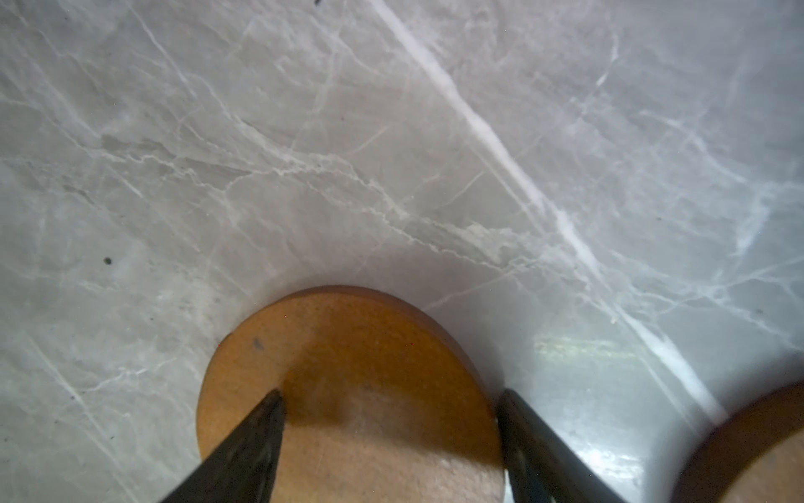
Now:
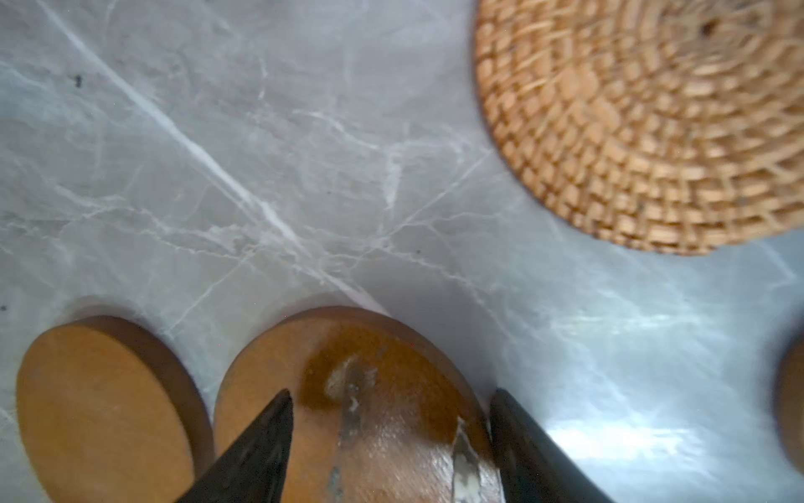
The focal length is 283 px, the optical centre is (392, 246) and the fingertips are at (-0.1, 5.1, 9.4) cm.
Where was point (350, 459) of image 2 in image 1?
out of view
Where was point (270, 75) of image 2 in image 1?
[621, 59]
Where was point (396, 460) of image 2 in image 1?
out of view
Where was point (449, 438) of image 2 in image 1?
out of view
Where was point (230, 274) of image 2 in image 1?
[483, 287]
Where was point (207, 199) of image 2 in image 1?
[477, 190]
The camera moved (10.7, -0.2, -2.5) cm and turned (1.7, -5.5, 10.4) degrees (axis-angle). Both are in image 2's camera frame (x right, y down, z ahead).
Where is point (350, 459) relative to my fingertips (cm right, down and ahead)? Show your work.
In image 1: out of view, so can't triangulate
Depth by eye ~ 9.4 cm
Right of the camera ~ -1.4 cm
Down from the camera ~ 6.6 cm
From the fingertips = (right, down, depth) - fingertips = (-1.4, 6.6, 9.4) - (-0.1, 5.1, 9.4) = (-1.3, 1.5, 0.0) cm
Is that point where the fingertips would close? maybe
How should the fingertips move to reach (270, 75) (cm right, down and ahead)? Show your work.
In image 1: (621, 59)
Lens distortion: small
Corrected for the turn = (621, 59) rotated by (-1.7, 5.5, -10.4) degrees = (623, 14)
Parallax in x = 623 - 270 = 353 px
Pixels from centre = 623 - 392 = 231 px
Depth = (focal length * move right - pixels from centre * move ahead) / parallax = (283 * 10.7 - 231 * (-2.5)) / 353 = (3028.1 - (-577.5)) / 353 = 3605.6 / 353 = 10.2 cm
Right of the camera ~ -4.4 cm
Down from the camera ~ -5.7 cm
From the fingertips = (right, down, depth) - fingertips = (-4.4, -5.7, 10.2) - (-0.1, 5.1, 9.4) = (-4.3, -10.8, 0.8) cm
Is that point where the fingertips would close? no
